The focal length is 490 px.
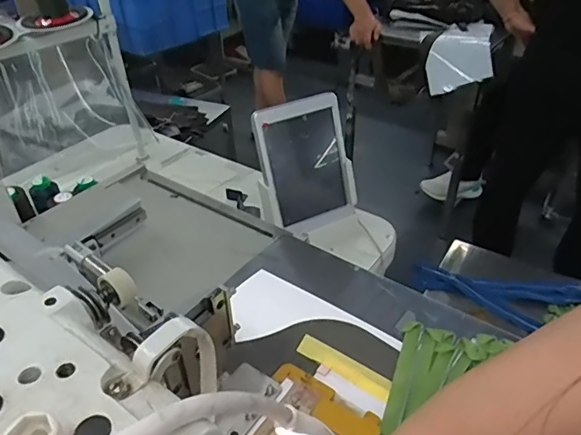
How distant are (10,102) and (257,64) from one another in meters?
1.71

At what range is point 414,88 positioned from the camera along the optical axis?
1.85m

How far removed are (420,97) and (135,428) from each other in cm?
184.9

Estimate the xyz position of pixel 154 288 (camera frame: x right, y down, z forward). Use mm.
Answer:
(-170, 89, 617)

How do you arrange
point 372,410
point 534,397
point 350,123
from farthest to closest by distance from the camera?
point 350,123 → point 372,410 → point 534,397

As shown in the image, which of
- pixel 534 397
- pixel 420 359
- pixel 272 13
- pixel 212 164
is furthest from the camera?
pixel 272 13

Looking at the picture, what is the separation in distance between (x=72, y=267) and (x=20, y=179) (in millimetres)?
652

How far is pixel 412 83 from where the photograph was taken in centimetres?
183.9

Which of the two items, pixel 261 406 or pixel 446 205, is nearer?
pixel 261 406

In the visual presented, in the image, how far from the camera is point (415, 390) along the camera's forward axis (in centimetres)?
48.1

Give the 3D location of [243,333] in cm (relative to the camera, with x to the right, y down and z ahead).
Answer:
(-5.4, 13.1, 55.8)

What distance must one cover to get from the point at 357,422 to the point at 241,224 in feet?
1.13

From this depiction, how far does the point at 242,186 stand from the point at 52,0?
1.535ft

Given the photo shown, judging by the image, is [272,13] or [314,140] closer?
[314,140]

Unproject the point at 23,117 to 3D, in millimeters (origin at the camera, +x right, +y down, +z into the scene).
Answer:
(-488, -182, 900)

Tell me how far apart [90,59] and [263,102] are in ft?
5.40

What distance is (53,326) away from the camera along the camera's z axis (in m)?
0.22

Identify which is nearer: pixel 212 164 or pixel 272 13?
pixel 212 164

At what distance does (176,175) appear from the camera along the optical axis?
3.414ft

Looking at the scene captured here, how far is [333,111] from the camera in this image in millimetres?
794

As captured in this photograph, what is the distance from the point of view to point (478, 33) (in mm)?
1776

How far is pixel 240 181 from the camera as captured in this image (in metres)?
1.02

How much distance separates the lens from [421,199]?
7.083ft
